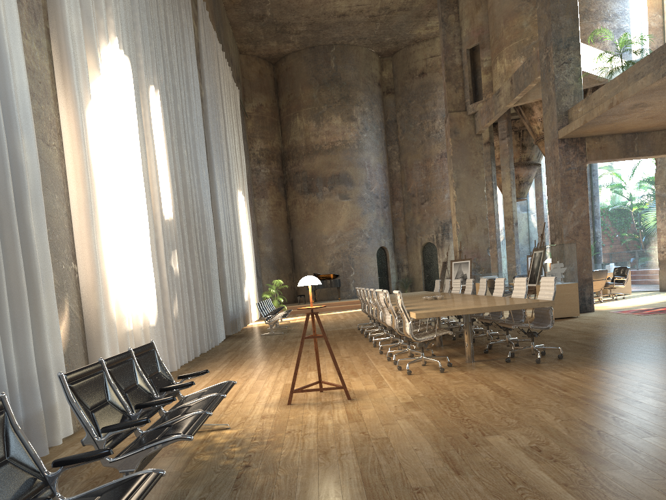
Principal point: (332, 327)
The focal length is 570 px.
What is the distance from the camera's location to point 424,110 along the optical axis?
25979 millimetres

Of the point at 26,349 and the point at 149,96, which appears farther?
the point at 149,96

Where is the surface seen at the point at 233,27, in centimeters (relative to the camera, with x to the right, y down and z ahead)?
(-397, -1190, 2272)

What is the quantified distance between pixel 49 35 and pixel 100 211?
1742mm

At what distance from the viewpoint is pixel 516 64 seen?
52.7ft

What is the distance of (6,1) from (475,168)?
55.2 ft

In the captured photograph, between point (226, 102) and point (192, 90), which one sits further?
point (226, 102)

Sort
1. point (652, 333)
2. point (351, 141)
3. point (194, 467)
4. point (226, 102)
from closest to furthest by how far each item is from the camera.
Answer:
1. point (194, 467)
2. point (652, 333)
3. point (226, 102)
4. point (351, 141)

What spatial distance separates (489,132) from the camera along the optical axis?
20.2 meters

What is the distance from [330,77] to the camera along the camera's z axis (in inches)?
995

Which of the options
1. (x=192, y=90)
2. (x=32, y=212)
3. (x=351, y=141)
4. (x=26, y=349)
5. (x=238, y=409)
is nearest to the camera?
(x=26, y=349)

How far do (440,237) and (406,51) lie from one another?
8.64 metres

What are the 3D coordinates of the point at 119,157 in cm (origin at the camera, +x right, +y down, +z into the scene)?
(-255, -203, 682)

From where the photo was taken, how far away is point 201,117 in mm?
12979

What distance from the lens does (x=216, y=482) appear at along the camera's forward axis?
3.65m

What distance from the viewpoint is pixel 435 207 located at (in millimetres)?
26223

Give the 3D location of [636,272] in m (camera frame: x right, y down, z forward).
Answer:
(17.68, -3.20, 33.31)

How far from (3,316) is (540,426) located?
395 centimetres

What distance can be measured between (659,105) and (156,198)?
9.04m

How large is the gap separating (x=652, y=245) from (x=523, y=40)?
25653 mm

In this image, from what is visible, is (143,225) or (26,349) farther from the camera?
(143,225)

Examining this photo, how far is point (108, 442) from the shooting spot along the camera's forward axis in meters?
3.32

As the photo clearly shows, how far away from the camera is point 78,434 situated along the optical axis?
5325 mm
